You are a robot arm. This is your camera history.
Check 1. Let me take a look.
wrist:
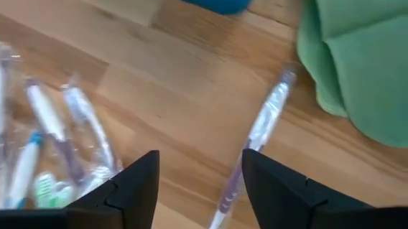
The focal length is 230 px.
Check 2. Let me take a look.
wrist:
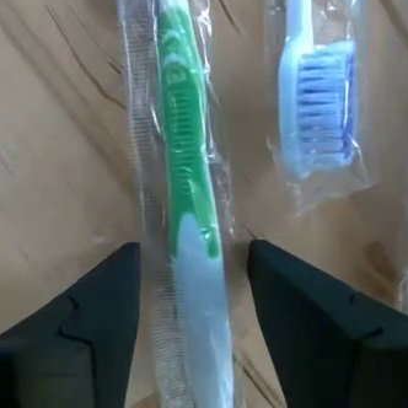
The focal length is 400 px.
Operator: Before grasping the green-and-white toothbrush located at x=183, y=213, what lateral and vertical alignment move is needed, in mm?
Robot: left: 6, up: 19
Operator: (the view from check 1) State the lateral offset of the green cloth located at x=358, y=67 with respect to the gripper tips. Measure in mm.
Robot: right: 107
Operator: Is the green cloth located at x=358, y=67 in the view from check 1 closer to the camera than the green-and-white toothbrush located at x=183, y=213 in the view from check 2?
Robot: No
